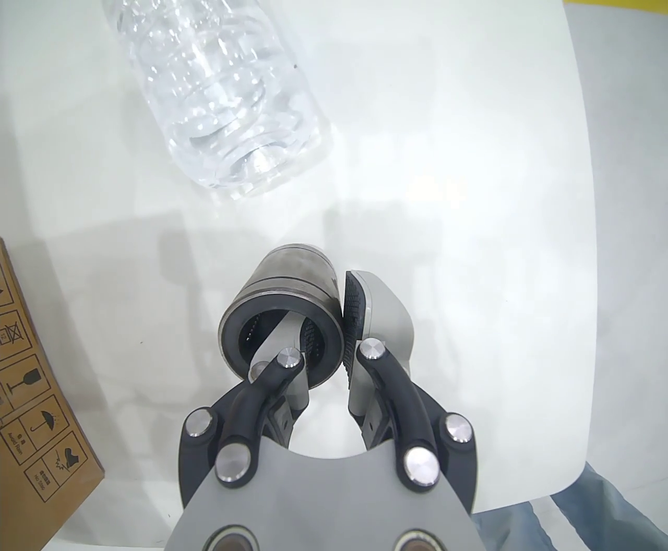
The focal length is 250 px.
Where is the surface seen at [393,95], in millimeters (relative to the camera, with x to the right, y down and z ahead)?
(38, -108, 143)

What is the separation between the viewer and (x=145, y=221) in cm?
16.9

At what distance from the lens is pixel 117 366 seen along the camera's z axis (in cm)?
19.9

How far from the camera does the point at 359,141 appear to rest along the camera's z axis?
14.9 centimetres

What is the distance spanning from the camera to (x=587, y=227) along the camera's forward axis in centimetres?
15.8

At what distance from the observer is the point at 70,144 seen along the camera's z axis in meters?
0.160

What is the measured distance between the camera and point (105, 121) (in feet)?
0.512

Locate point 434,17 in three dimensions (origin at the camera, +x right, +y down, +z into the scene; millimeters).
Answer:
(61, -152, 132)

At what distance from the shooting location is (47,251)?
178 mm

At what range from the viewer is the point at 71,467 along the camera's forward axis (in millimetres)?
209

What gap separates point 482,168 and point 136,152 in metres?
0.221

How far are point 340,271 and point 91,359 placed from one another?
0.695 ft

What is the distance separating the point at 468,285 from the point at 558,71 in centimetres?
14.3

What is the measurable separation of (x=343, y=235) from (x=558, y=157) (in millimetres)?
145

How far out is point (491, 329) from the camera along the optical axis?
0.176 meters

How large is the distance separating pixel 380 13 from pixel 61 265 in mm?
272

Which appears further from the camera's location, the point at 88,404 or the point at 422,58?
the point at 88,404

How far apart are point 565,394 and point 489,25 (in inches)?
10.25

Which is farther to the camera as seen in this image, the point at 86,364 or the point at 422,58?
the point at 86,364

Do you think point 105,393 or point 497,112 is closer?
point 497,112

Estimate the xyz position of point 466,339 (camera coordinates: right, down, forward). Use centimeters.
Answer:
(9.8, 4.3, 17.9)
